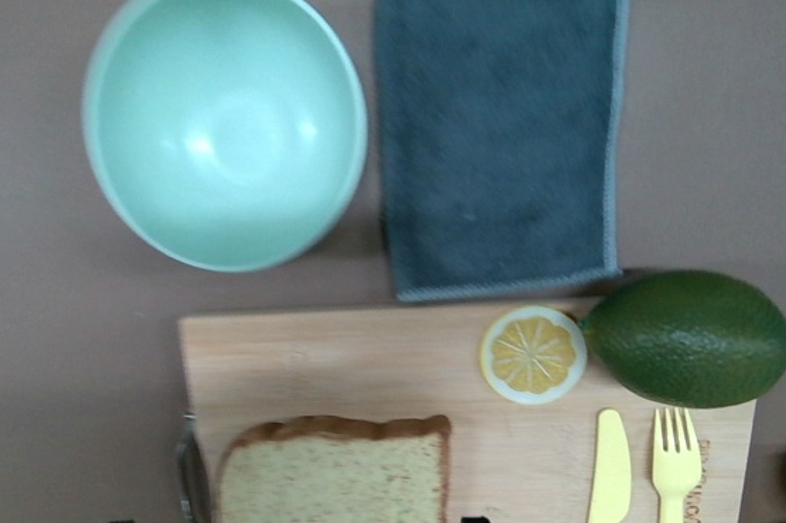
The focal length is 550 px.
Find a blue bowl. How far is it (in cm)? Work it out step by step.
Pixel: (225, 116)
Opposite edges: (84, 128), (366, 128)
Span in pixels = 366 − 84 = 282 px
Real span ≈ 13.6 cm
Distance from the camera = focal length × real span / span in pixels = 550 × 13.6 / 282 = 26.5 cm
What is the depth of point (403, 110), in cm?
28.7
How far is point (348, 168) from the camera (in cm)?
25.3
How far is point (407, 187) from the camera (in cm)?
29.9
